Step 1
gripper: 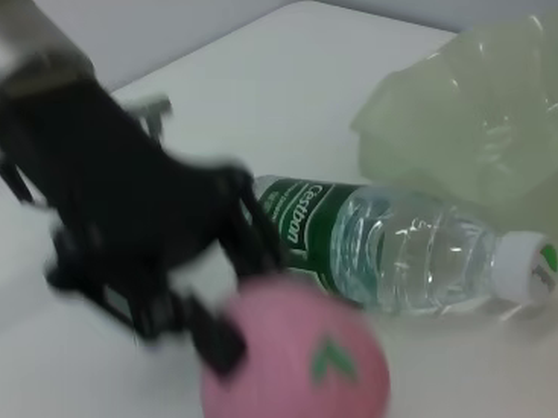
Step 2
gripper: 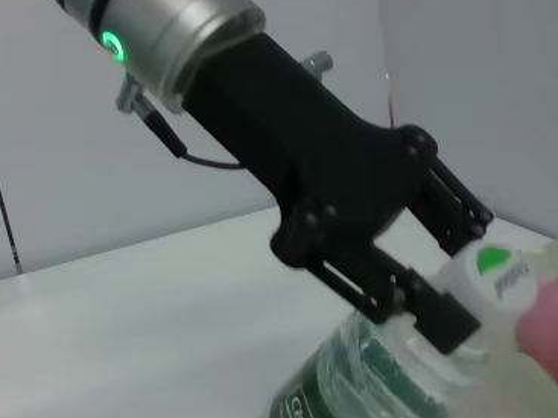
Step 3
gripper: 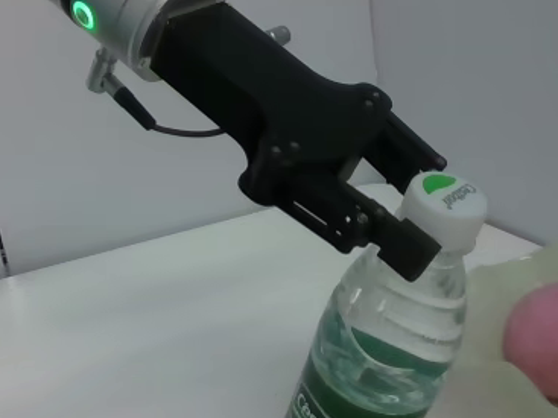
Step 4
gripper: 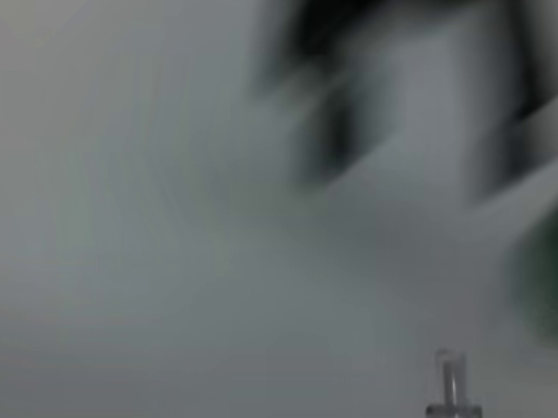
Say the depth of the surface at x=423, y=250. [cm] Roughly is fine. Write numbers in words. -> forty centimetres
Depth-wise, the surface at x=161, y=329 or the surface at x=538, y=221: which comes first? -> the surface at x=161, y=329
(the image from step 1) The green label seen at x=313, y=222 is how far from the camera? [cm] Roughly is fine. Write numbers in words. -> forty-six centimetres
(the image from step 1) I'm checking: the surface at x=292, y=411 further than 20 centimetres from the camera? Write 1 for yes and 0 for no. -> 1
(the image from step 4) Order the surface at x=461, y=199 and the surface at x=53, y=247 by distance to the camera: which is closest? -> the surface at x=53, y=247
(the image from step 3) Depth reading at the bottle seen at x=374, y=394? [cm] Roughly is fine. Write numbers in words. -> forty-one centimetres
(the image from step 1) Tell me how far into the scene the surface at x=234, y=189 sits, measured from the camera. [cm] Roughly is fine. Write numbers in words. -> thirty-seven centimetres
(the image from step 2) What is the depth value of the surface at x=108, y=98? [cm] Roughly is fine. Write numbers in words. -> eighty-five centimetres
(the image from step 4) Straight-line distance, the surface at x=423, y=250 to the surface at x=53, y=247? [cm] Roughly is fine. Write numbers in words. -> sixteen centimetres
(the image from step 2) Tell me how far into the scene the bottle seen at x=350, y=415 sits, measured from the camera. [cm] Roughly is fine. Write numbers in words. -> forty centimetres
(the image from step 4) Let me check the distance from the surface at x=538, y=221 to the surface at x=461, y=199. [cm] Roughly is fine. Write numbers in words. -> four centimetres
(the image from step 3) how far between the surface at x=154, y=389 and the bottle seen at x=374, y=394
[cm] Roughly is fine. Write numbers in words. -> twenty-four centimetres
